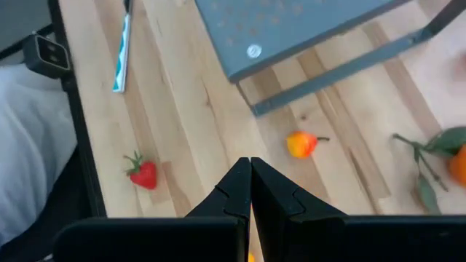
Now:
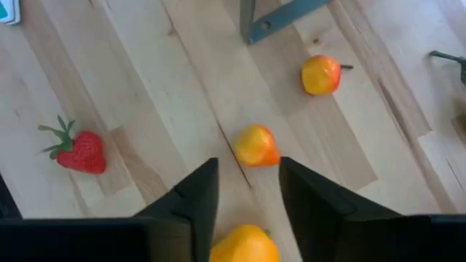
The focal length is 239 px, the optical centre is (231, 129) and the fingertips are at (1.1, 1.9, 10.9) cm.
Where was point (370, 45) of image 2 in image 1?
[345, 124]
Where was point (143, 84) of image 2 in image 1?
[185, 135]
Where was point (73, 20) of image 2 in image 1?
[152, 91]
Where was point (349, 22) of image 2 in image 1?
[330, 106]
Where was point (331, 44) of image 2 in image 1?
[315, 121]
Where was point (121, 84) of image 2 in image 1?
[173, 134]
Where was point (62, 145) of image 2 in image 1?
[134, 169]
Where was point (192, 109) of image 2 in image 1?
[213, 155]
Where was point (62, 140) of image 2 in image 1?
[134, 166]
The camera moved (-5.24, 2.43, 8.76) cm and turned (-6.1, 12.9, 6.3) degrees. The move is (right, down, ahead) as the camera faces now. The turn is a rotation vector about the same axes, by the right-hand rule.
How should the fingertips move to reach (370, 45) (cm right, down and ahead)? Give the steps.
Same point in image 1: (345, 124)
Lens distortion: small
Without the rotation = (345, 124) rotated by (6.1, -12.9, -6.3) degrees = (283, 91)
Shift in x = 283 - 370 = -87 px
Pixels from centre = 283 - 231 = 52 px
Depth = (focal length · move right - pixels from centre · move ahead) / shift = (239 · (-5.24) - 52 · 8.76) / (-87) = (-1252.36 - 455.52) / (-87) = -1707.88 / (-87) = 19.6 cm
Right of the camera ≈ 11.5 cm
Down from the camera ≈ -7.0 cm
From the fingertips = (right, down, depth) - fingertips = (11.5, -7.0, 19.6) - (1.1, 1.9, 10.9) = (10.4, -8.9, 8.7) cm
Would closing now pinch that exact spot? no
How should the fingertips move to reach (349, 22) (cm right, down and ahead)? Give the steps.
Same point in image 1: (330, 106)
Lens distortion: small
Without the rotation = (330, 106) rotated by (6.1, -12.9, -6.3) degrees = (268, 75)
Shift in x = 268 - 349 = -81 px
Pixels from centre = 268 - 231 = 37 px
Depth = (focal length · move right - pixels from centre · move ahead) / shift = (239 · (-5.24) - 37 · 8.76) / (-81) = (-1252.36 - 324.12) / (-81) = -1576.48 / (-81) = 19.5 cm
Right of the camera ≈ 9.8 cm
Down from the camera ≈ -8.8 cm
From the fingertips = (right, down, depth) - fingertips = (9.8, -8.8, 19.5) - (1.1, 1.9, 10.9) = (8.7, -10.7, 8.6) cm
Would closing now pinch that exact spot? no
